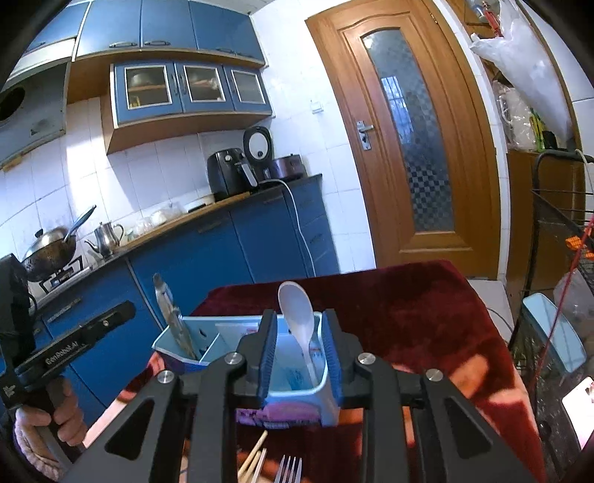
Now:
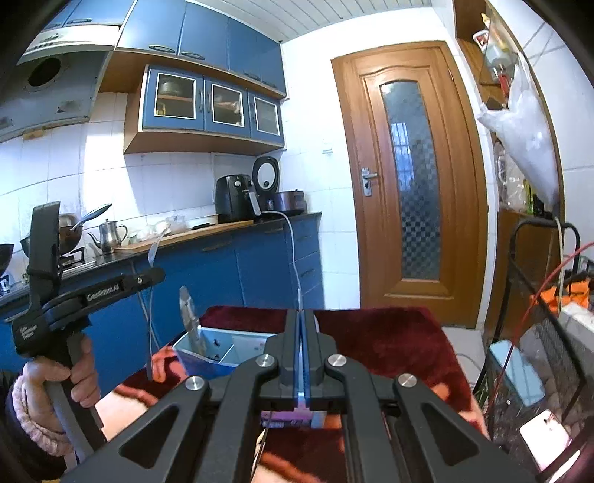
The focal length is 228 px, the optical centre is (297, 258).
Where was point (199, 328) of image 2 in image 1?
[182, 319]
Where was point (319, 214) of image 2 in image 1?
[320, 175]
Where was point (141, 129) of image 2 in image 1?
[117, 126]
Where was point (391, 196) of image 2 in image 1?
[392, 147]
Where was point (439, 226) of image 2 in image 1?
[447, 173]
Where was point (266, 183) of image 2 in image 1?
[260, 153]
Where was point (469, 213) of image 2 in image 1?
[476, 157]
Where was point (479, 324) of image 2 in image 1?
[500, 274]
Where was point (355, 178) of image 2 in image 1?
[351, 134]
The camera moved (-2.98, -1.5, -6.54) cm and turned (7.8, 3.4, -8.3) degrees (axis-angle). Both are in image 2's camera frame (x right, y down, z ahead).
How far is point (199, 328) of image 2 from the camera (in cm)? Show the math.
Match in image 1: (182, 319)
Lens distortion: too large to triangulate
Estimated depth ≈ 29.4 cm
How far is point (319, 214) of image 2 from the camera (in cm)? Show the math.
Match in image 1: (320, 175)
Lens distortion: small
With the camera's turn undone = (320, 175) rotated by (-7.8, -3.4, 8.3) degrees = (315, 212)
Parallax in x = 315 - 319 = -4 px, too small to triangulate
Estimated depth ≈ 158.9 cm
